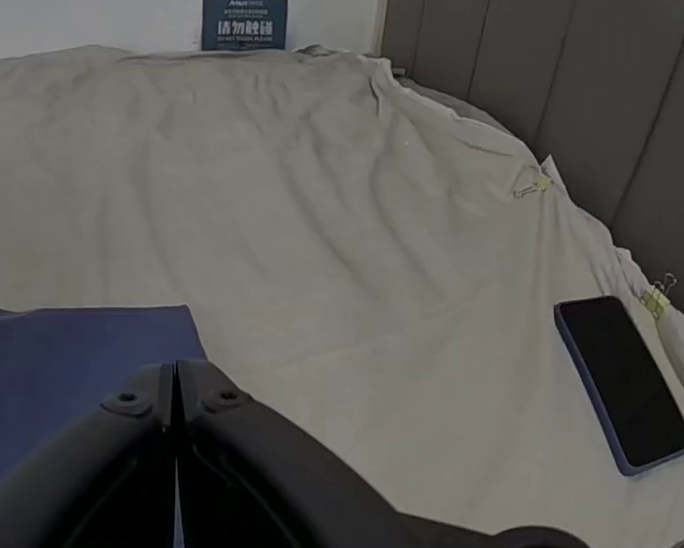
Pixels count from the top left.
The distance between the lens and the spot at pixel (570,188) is 0.558 metres.
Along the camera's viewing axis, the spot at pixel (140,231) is 0.417 metres out.
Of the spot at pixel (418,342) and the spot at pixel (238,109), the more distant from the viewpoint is the spot at pixel (238,109).
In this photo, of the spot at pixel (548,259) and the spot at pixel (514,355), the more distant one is the spot at pixel (548,259).
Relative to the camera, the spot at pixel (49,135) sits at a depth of 0.513 metres.
